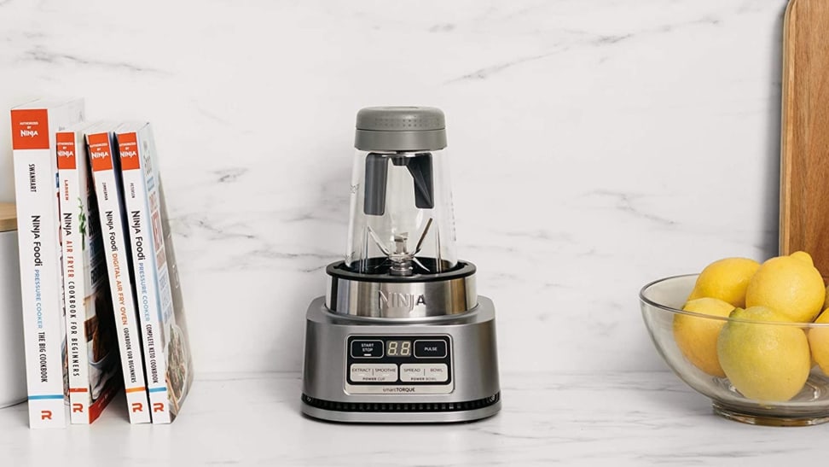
i need the depth for the gray blender lid at pixel x=400, y=129
Use centimeters. Reply in plain English.
Answer:
116.3 cm.
how long is the thing, the clear blender cup at pixel x=401, y=194
Use centimeters. Reply in plain English.
Answer:
Looks like 14.6 cm.
In this picture, how far from the camera is the stainless steel blender base at pixel x=398, y=392, in centimeters? Reply in plain English.
Answer:
116.9 cm.
how wide would u say the lemon at pixel x=764, y=354 is
Use centimeters. Reply in plain English.
Answer:
About 6.8 cm, judging by the image.
From this vantage point, how far off is the clear blender cup at pixel x=401, y=194, in centimeters? Reply in plain English.
Answer:
Roughly 125.3 cm.
